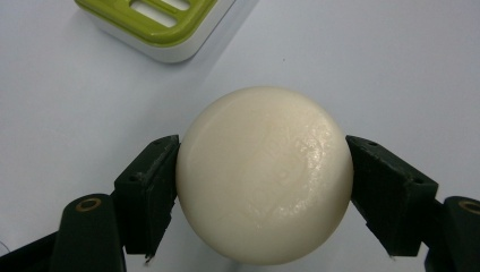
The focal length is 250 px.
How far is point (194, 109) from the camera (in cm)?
17.4
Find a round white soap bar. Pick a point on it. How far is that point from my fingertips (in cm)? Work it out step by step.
Where the fingertips would meet: pixel (262, 150), depth ≈ 11.2 cm
Round white soap bar: pixel (265, 167), depth ≈ 7.9 cm
Forward = object depth - fingertip depth = 7.9 - 11.2 = -3.3 cm
Right of the fingertips ≈ -0.2 cm
Down from the fingertips ≈ 0.3 cm
Total distance = √(forward² + right² + down²) = √((-3.3)² + (-0.2)² + 0.3²) = 3.3 cm
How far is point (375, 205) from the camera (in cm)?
7.8
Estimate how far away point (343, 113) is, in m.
0.17
